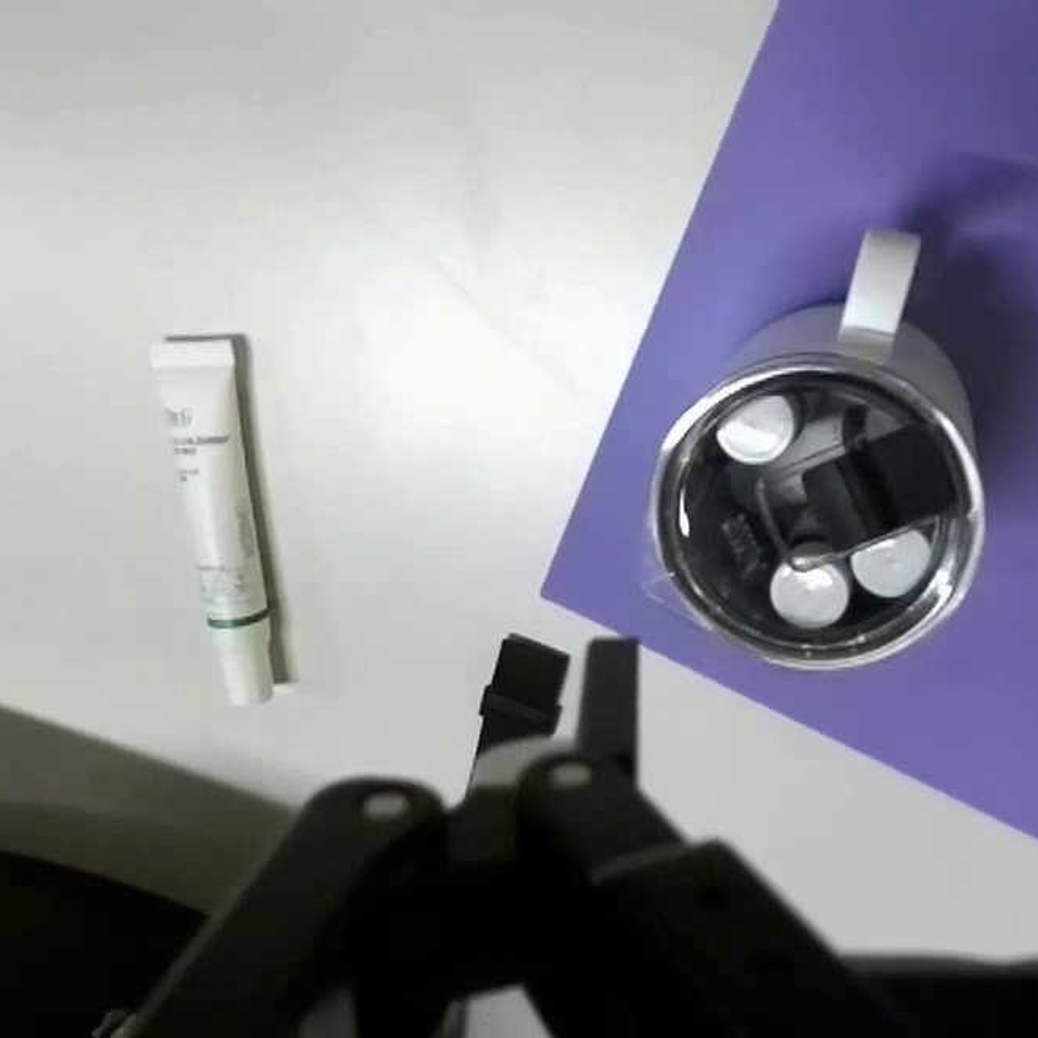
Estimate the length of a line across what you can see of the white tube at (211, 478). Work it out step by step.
Physical size: about 14.2 cm
Edges: (190, 340), (246, 704)
Apparent size = sqrt((246 - 190)^2 + (704 - 340)^2) = 368 px
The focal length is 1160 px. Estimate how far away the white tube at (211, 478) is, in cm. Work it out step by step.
Distance = focal length * physical size / apparent size = 1160 * 14.2 / 368 = 44.8 cm
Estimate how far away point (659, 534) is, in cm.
30.9
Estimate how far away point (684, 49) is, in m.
0.360
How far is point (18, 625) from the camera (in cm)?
49.8
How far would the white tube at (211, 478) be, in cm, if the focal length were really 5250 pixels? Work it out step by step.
Distance = focal length * physical size / apparent size = 5250 * 14.2 / 368 = 202.6 cm
